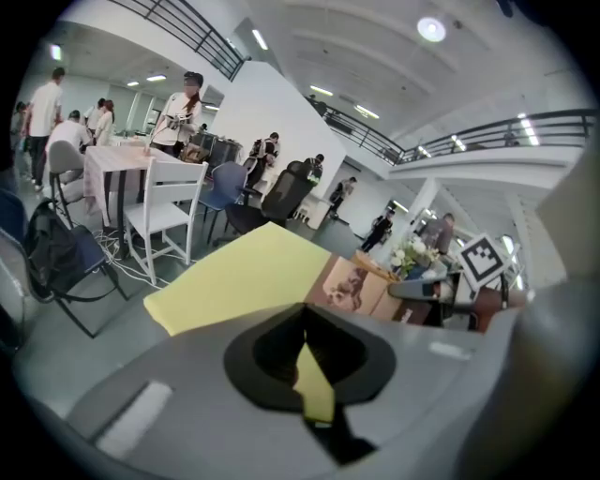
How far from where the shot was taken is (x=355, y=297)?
211mm

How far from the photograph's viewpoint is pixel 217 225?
169.9 centimetres

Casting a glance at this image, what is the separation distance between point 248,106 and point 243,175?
2.956 m

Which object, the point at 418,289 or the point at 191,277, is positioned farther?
the point at 191,277

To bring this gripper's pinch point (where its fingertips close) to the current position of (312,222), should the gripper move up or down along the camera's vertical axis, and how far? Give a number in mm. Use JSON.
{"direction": "up", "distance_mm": 320}

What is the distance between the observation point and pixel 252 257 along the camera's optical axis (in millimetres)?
436

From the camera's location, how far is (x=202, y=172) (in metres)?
0.717

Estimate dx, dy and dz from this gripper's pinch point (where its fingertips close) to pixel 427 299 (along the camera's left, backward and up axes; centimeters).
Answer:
(-17.7, -4.6, -4.4)

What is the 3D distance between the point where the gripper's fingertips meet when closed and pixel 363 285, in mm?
148

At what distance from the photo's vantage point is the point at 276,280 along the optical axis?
39.8 cm

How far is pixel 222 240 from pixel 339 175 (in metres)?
4.988

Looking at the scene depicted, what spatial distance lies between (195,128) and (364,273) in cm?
180.1

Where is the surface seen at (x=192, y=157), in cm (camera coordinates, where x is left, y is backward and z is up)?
(245.1, -247.9, 172.8)

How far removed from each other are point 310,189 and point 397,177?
13.096 ft

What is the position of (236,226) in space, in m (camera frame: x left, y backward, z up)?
(0.535, -1.104, 0.060)

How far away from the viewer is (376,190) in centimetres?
514.3

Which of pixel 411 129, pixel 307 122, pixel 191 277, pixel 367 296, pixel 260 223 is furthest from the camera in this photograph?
pixel 411 129

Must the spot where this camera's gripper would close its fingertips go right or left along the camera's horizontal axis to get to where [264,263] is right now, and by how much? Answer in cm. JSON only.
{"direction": "left", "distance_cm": 12.5}

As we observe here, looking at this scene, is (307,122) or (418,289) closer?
(418,289)

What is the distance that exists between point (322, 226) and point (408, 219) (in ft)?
7.263

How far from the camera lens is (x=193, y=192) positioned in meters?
0.742

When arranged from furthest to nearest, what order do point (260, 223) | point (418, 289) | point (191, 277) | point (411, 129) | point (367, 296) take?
point (411, 129), point (260, 223), point (191, 277), point (367, 296), point (418, 289)

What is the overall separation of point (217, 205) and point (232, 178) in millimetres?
356

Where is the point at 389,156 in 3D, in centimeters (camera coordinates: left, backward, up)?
(-315.5, -421.1, 278.8)

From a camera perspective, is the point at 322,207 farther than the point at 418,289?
Yes

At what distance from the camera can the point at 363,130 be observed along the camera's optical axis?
4.044 metres

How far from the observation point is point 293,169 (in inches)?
56.66
